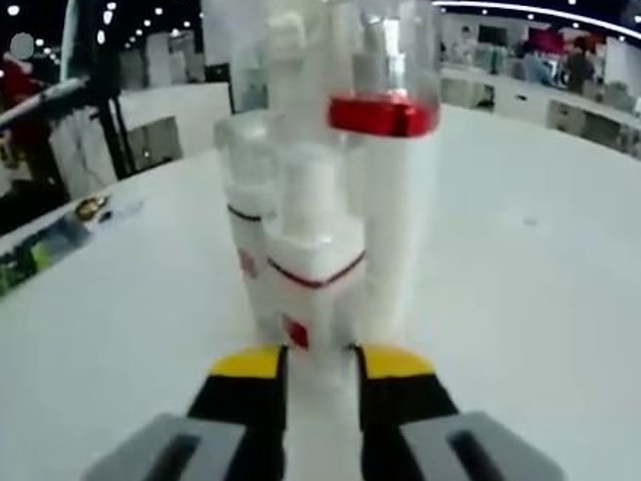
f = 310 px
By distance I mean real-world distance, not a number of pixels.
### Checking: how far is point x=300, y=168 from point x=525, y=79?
Roughly 433.0 centimetres

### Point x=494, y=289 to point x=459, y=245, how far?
Roughly 5.6 centimetres

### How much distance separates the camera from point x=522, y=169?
Roughly 36.8 centimetres

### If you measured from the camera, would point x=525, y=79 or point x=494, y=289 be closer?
Point x=494, y=289

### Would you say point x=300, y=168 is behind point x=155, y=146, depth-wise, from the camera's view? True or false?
False

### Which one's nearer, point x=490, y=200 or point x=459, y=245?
Point x=459, y=245

